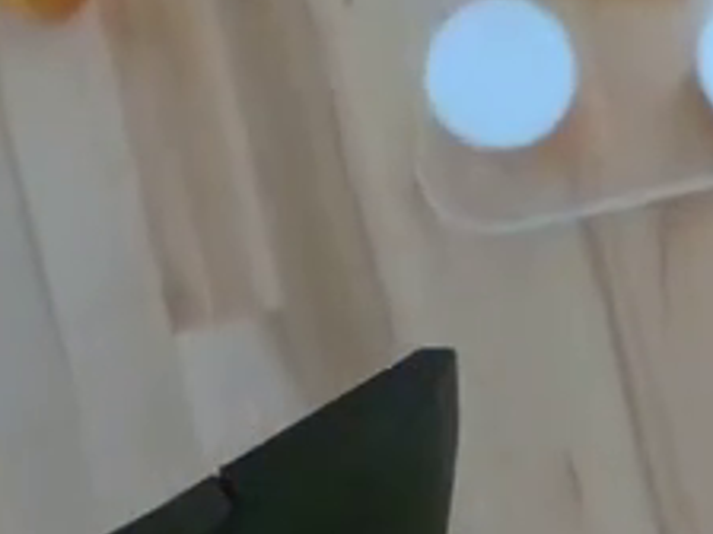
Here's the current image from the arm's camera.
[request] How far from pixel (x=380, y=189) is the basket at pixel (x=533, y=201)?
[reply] 0.056 m.
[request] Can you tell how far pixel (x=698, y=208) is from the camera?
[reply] 0.348 m.
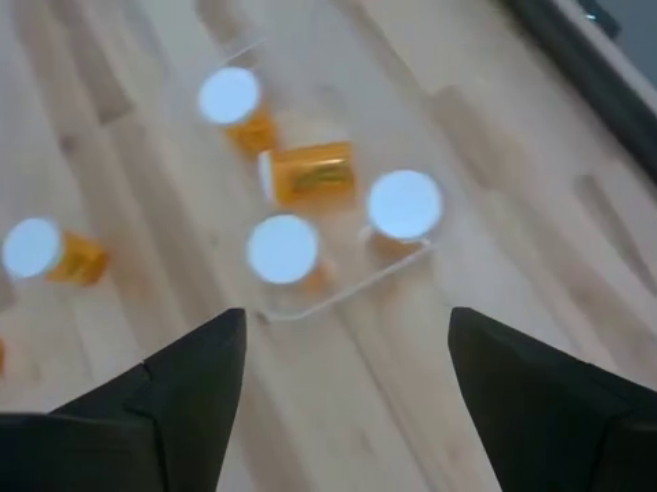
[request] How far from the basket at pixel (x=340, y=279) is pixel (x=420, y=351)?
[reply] 0.079 m.
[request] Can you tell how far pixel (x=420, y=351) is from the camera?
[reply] 0.324 m.
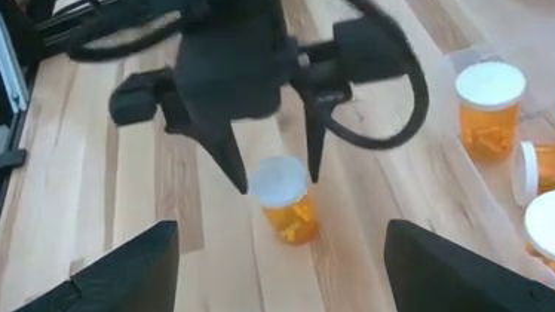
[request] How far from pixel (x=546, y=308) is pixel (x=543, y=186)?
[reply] 0.304 m.
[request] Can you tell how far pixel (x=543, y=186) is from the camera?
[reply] 0.338 m.
